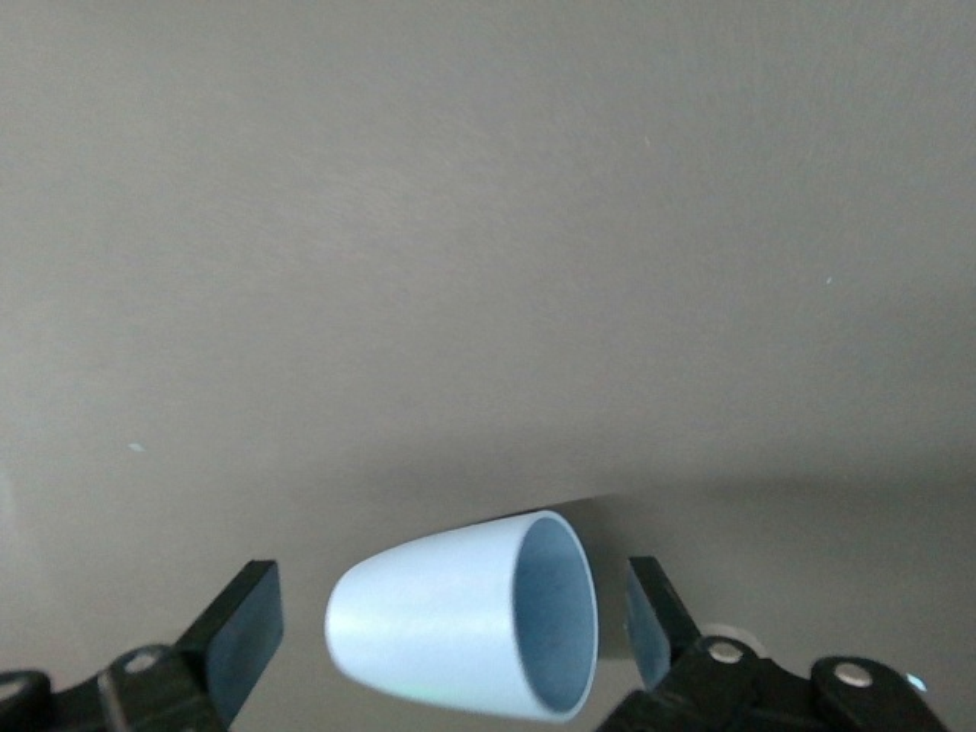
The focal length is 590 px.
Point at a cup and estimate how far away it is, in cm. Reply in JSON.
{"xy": [458, 633], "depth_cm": 21.4}
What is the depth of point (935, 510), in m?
0.218
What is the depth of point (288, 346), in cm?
30.6
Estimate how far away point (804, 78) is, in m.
0.203
